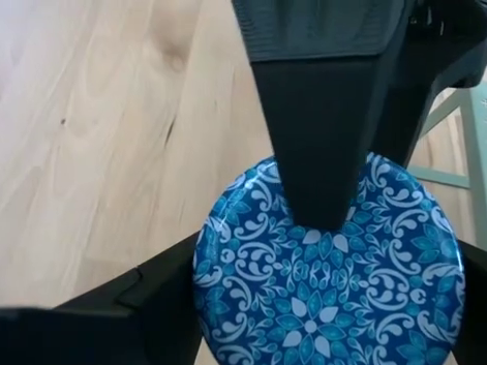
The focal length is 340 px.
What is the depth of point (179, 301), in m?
0.074
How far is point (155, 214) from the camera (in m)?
0.286
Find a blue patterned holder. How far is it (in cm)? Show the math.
Location: (318, 301)
Opposite edges: (193, 263), (460, 263)
Size in pixels = 460 - 193 = 267 px
Physical size ≈ 6.1 cm
Distance = focal length * physical size / size in pixels = 340 * 6.1 / 267 = 7.8 cm
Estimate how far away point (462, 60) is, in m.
0.116
